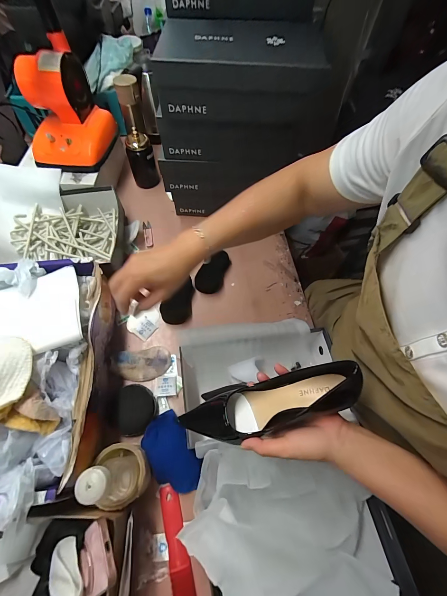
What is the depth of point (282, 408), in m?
0.331
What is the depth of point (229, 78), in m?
0.488
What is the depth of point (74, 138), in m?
0.701
